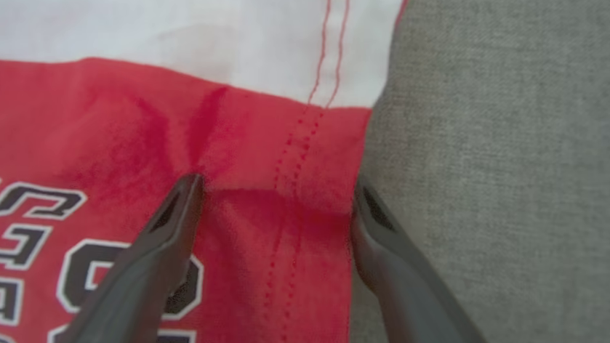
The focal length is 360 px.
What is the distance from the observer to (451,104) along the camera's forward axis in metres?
0.10

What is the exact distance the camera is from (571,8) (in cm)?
9.5

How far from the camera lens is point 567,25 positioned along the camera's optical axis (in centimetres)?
9.5

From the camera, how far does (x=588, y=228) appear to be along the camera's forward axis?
3.54 inches

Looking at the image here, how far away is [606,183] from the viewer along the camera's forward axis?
0.296ft

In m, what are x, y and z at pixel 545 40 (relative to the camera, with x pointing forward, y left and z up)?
(0.095, -0.064, 0.035)

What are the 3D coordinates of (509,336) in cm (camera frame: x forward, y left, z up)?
(9.0, -4.9, -4.0)

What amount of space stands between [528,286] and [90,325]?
0.10 metres

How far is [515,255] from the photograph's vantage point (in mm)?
91

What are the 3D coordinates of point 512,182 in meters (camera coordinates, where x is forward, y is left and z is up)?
(0.092, -0.052, -0.003)

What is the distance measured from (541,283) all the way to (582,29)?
0.220 feet

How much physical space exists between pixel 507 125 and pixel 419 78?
25 mm

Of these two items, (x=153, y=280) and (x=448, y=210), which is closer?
(x=153, y=280)

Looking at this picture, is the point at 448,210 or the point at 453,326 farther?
the point at 448,210

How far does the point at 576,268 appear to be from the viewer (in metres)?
0.09

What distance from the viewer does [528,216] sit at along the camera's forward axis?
0.09 metres

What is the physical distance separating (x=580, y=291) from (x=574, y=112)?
0.145 ft

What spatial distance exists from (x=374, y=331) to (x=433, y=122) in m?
0.06

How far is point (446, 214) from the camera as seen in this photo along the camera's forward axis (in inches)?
3.66
